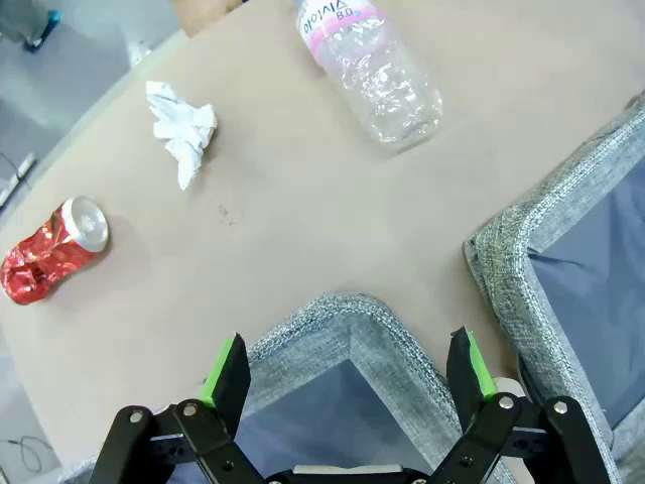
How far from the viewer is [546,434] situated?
79 millimetres

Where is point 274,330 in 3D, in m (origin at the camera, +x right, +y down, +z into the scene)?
(-0.023, 0.037, 0.163)

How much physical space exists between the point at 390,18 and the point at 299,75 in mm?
92

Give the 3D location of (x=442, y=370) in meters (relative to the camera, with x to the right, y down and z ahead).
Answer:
(0.077, 0.081, 0.225)

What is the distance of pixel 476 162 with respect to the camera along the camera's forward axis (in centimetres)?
23.6

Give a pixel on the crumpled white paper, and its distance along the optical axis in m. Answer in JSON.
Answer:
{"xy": [181, 129], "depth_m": 0.246}

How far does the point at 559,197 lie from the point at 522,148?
0.102m

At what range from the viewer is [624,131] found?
145 millimetres

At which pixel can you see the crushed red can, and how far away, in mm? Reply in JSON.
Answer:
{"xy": [52, 252], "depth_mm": 237}

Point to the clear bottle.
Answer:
[373, 72]

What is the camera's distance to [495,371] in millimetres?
218

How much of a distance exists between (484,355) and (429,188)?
0.387ft

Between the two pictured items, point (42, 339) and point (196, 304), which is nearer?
point (196, 304)

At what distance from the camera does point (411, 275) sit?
236 mm

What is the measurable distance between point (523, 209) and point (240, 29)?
0.893 feet

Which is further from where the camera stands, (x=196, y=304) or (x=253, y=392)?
(x=196, y=304)

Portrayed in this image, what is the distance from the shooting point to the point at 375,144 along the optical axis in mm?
249

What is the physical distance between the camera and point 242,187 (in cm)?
26.1

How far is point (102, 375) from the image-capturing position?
0.870ft
